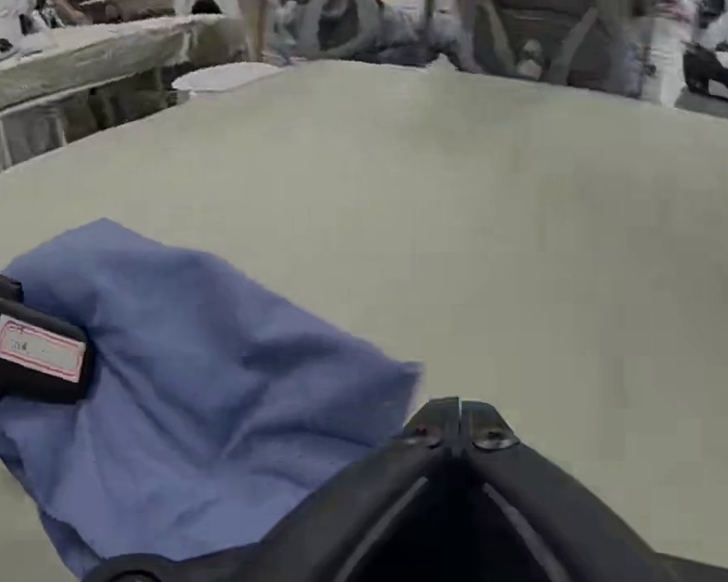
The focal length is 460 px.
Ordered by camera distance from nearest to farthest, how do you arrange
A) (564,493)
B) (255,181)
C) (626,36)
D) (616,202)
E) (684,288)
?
(564,493), (684,288), (616,202), (255,181), (626,36)

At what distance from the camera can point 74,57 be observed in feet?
4.049

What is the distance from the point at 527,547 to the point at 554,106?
795mm

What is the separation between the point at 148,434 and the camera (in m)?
0.243

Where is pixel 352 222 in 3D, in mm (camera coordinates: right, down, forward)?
(-11, -62, 426)

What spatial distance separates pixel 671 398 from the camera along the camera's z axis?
0.232 metres

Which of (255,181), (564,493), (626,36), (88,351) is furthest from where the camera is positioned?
(626,36)

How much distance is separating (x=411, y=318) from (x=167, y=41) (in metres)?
1.683

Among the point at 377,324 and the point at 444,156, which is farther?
the point at 444,156

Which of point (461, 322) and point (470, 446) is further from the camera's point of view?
point (461, 322)

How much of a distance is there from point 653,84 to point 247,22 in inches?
112.52

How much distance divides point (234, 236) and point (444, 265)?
192mm

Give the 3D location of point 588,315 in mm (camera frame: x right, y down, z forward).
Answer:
(155, 21, 299)

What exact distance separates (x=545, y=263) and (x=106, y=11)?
3.493 m

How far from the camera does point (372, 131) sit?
625mm

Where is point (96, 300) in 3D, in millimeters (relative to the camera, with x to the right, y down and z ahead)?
(-173, 13, 275)

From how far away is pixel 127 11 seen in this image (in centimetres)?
251.5

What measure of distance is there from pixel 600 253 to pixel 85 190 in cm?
59.2

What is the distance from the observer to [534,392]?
10.06 inches

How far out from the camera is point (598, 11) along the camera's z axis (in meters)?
0.796

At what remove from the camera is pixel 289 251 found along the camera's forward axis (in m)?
0.394

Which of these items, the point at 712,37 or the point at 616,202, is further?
the point at 712,37

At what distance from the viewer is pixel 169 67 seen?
163.4 cm
